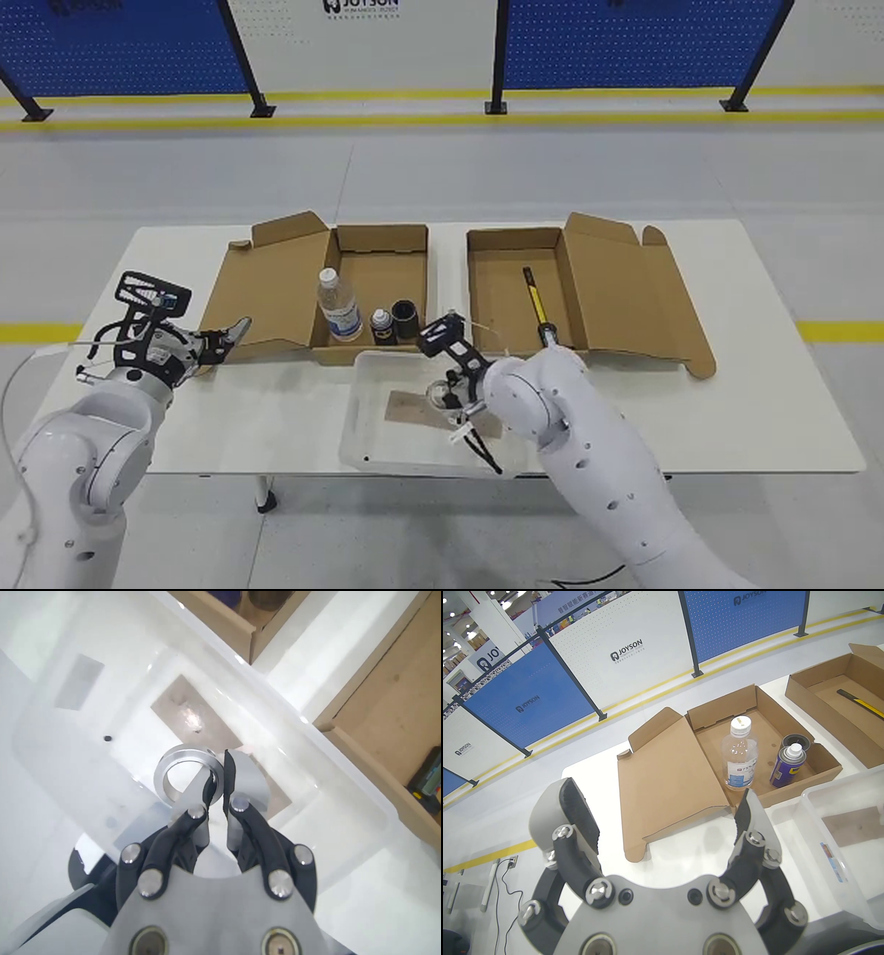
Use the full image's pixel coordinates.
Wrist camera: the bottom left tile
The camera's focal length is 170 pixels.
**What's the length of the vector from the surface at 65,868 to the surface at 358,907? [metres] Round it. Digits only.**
1.48

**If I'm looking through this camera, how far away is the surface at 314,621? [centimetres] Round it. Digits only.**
18

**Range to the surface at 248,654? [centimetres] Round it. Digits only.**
16

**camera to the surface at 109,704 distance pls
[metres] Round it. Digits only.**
0.23

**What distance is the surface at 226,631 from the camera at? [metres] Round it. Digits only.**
0.15

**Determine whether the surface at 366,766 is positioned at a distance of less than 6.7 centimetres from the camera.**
nope

